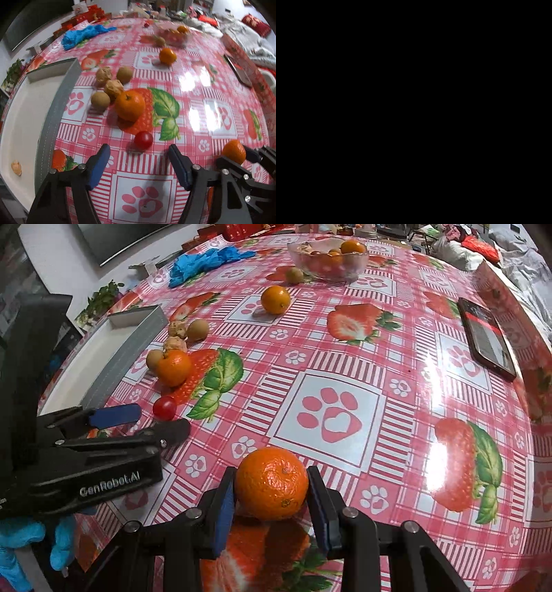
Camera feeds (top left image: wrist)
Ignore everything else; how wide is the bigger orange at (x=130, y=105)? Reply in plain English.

I'd say 3.5 cm.

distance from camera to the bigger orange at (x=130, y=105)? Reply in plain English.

Close to 11.5 cm.

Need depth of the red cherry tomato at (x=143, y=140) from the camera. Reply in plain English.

Around 11.0 cm.

